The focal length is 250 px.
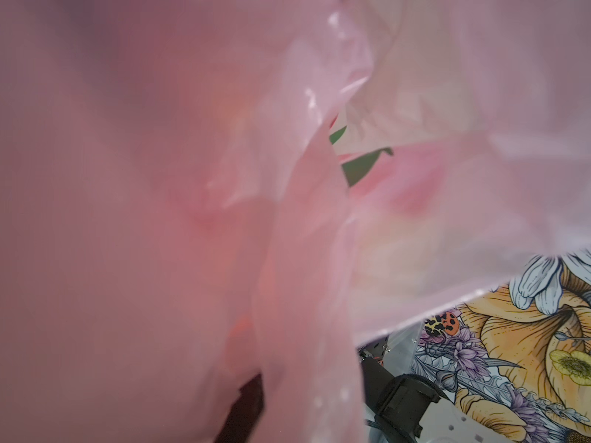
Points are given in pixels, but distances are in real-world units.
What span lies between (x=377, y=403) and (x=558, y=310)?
0.404 m

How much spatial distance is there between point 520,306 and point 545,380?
13.4cm

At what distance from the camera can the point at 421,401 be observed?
0.346 m

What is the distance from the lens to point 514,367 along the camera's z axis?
57.6 centimetres

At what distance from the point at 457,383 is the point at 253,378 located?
31.26 inches

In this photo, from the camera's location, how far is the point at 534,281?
52.9 centimetres

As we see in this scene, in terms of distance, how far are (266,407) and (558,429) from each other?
75.7 centimetres

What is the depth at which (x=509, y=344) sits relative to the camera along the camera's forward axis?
0.575 m

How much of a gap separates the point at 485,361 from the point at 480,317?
9.6cm

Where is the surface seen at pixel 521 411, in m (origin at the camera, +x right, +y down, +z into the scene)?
(0.471, 0.374, 0.581)

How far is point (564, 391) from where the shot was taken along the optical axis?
0.525 m

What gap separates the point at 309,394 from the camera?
79 mm

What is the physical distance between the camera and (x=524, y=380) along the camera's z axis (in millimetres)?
568

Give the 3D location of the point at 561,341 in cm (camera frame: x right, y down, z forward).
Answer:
(49.2, 20.7, 51.6)

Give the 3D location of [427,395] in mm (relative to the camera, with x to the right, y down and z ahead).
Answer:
(170, 212, 347)

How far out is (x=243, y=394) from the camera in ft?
0.224

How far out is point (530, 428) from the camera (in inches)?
22.55

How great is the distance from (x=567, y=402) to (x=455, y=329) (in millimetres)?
187
